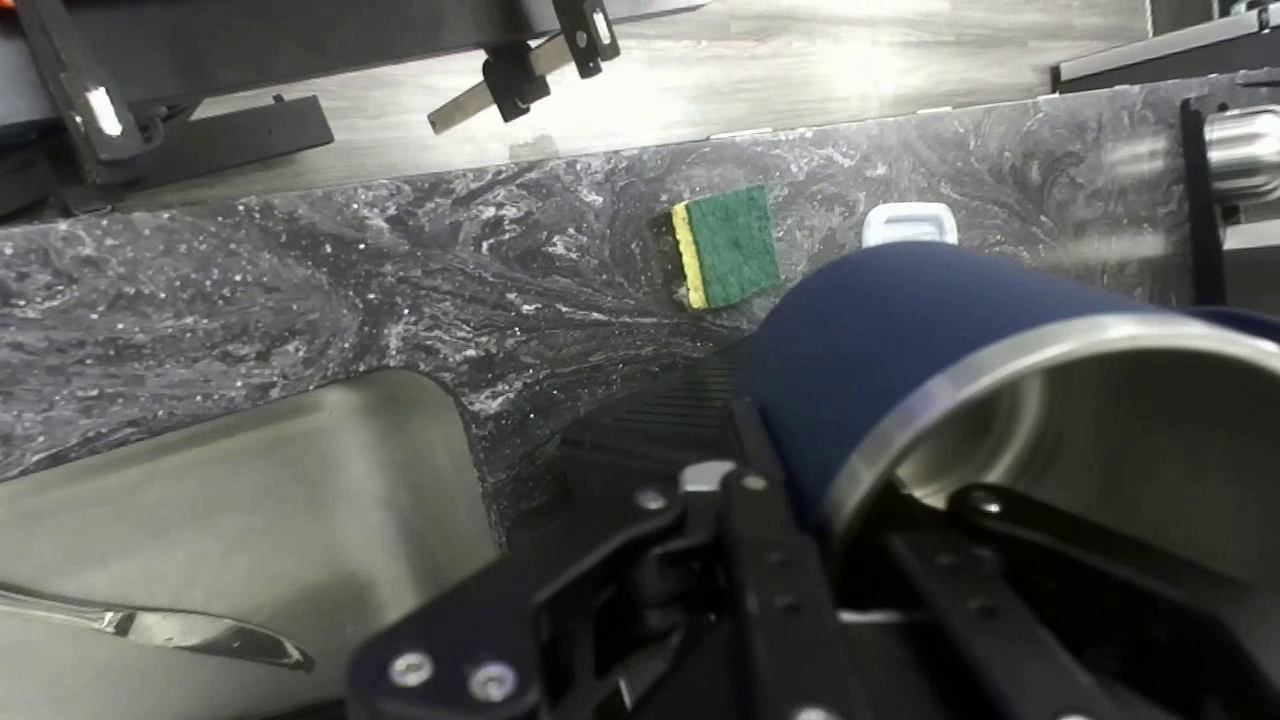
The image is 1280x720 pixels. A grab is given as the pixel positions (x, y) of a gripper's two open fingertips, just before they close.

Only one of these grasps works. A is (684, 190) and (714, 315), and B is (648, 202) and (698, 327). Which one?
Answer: A

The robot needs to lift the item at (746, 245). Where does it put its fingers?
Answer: [[701, 184], [735, 307]]

